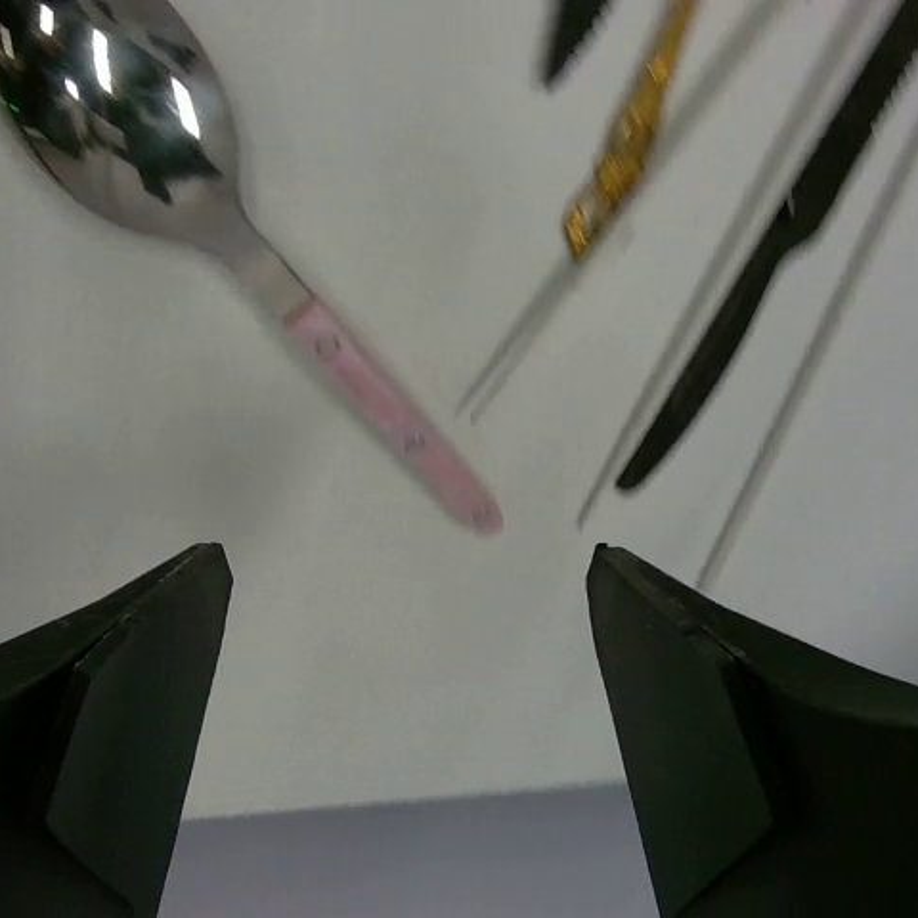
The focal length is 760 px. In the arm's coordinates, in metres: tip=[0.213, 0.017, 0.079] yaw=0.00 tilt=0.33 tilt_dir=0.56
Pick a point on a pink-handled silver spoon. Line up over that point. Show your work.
Pink-handled silver spoon: pixel (109, 85)
Where the gripper would land: (325, 354)
Gap right in the image ≈ -0.040 m
Gap up in the image ≈ 0.074 m
Image right, in the arm's axes = (cos(yaw), sin(yaw)) = (cos(0.00), sin(0.00)) = (1.000, 0.000)
Image up, in the arm's axes = (-sin(yaw), cos(yaw)) = (0.000, 1.000)
Move = gap right × image right + gap up × image up = -0.040 × (1.000, 0.000) + 0.074 × (0.000, 1.000) = (-0.040, 0.074) m
Goal = tip + move = (0.213, 0.017) + (-0.040, 0.074) = (0.173, 0.091) m
Length of the move = √((-0.040)² + 0.074²) = 0.084 m
Lined up before the move (within 0.02 m)? 0.084 ≥ 0.02, so no
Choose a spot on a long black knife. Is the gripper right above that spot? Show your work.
Long black knife: pixel (815, 192)
Where the gripper would land: (325, 354)
Gap right in the image ≈ 0.146 m
Gap up in the image ≈ 0.030 m
Image right, in the arm's axes = (cos(yaw), sin(yaw)) = (cos(0.00), sin(0.00)) = (1.000, 0.000)
Image up, in the arm's axes = (-sin(yaw), cos(yaw)) = (0.000, 1.000)
Move = gap right × image right + gap up × image up = 0.146 × (1.000, 0.000) + 0.030 × (0.000, 1.000) = (0.146, 0.030) m
Goal = tip + move = (0.213, 0.017) + (0.146, 0.030) = (0.359, 0.047) m
Length of the move = √(0.146² + 0.030²) = 0.149 m
Lined up (within 0.02 m)? 0.149 ≥ 0.02, so no
